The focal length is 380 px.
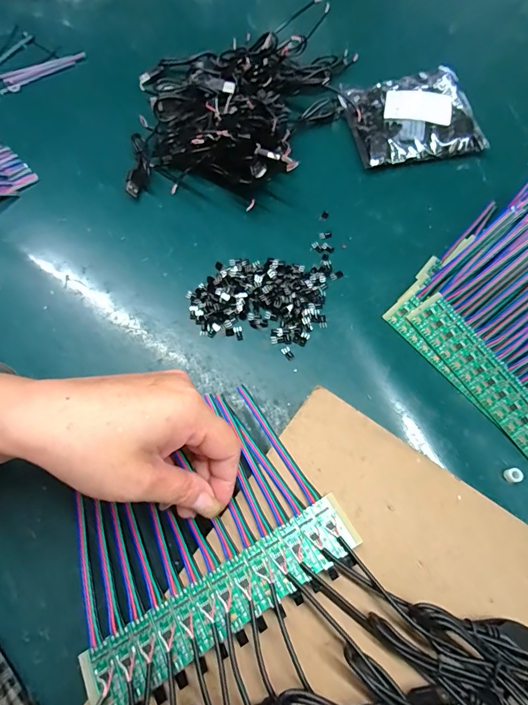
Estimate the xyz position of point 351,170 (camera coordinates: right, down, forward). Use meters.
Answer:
(0.094, -0.196, 0.410)

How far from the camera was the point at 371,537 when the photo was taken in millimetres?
235

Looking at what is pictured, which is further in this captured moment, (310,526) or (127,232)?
(127,232)

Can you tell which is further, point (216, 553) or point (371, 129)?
point (371, 129)

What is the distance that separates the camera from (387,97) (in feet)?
1.40

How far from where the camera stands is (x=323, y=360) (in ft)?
1.06

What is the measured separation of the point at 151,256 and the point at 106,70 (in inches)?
11.84

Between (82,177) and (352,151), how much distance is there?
294 millimetres

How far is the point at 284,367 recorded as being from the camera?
0.32 meters

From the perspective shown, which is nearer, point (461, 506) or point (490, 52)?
point (461, 506)

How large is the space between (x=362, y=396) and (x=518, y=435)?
0.391 feet

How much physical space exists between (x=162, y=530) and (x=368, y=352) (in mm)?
207

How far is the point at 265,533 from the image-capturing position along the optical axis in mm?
233

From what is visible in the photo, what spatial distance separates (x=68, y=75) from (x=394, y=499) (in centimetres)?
60.4

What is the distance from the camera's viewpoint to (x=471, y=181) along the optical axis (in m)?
0.40

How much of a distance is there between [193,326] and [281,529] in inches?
7.13

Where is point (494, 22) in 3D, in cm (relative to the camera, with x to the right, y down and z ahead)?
(30.9, -44.3, 50.9)

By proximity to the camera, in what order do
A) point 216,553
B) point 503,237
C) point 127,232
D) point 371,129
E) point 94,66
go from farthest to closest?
1. point 94,66
2. point 371,129
3. point 127,232
4. point 503,237
5. point 216,553

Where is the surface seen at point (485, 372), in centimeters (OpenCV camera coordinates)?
(17.6, 1.5, 30.1)

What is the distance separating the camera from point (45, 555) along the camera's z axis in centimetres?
26.1

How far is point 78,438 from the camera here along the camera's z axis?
18.0cm

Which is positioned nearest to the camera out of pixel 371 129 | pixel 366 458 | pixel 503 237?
pixel 366 458

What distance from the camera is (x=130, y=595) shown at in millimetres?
222
